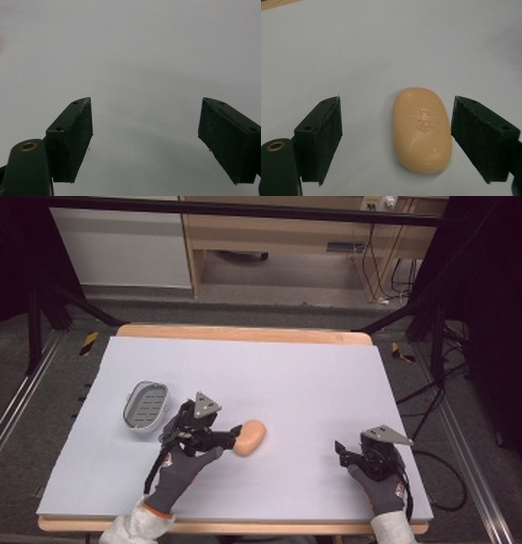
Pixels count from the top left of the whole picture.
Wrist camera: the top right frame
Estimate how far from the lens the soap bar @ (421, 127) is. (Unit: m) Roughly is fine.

From where the picture was taken, the soap bar @ (421, 127) is about 0.17 m away.

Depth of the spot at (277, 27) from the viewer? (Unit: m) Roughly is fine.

Looking through the camera, the spot at (277, 27) is about 0.27 m away.

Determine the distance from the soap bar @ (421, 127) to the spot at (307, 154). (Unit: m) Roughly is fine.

The distance of the soap bar @ (421, 127) from the spot at (307, 154) is about 0.12 m.

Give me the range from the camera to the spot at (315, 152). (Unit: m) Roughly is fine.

The spot at (315, 152) has a depth from the camera of 0.07 m.

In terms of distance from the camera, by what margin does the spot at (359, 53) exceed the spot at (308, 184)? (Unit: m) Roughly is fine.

Relative to the spot at (308, 184), the spot at (359, 53) is further back by 0.10 m.

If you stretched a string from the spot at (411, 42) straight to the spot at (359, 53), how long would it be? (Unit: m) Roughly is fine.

The 3D distance between the spot at (411, 42) and the spot at (359, 53) comes to 0.08 m.

